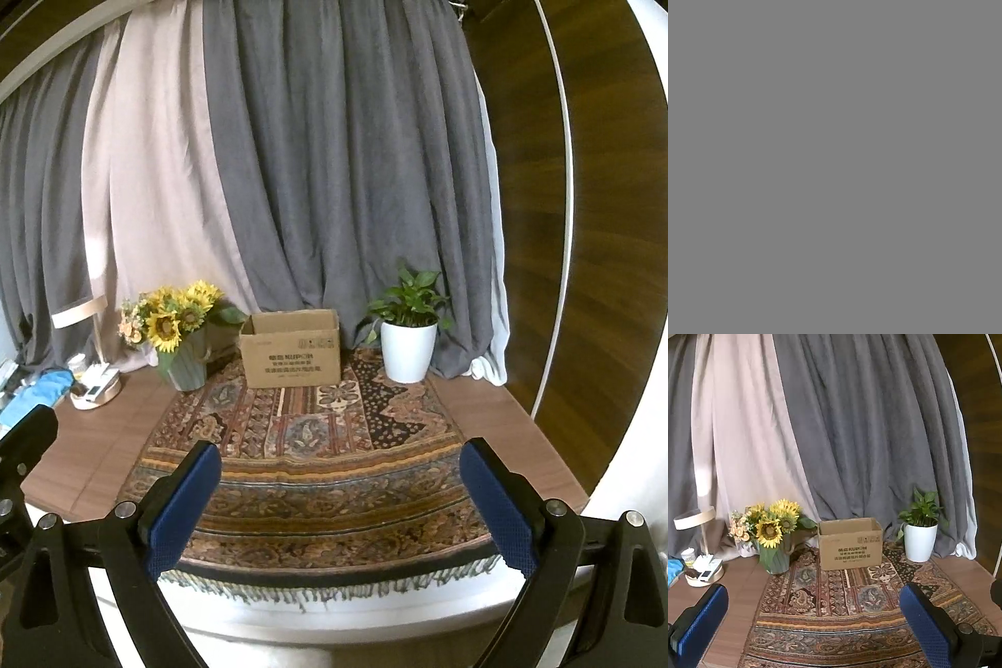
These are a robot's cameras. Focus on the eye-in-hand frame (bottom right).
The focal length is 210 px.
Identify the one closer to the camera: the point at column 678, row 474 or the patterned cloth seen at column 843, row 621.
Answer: The patterned cloth seen at column 843, row 621.
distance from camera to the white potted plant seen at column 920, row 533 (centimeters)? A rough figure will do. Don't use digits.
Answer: Seventy-two centimetres.
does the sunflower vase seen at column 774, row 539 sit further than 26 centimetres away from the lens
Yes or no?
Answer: Yes.
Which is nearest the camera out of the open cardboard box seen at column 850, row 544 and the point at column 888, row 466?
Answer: The open cardboard box seen at column 850, row 544.
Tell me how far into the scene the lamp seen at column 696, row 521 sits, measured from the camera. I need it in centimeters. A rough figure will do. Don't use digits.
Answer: Sixty-one centimetres.
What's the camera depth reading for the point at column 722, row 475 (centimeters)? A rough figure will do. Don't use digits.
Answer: Seventy-eight centimetres.
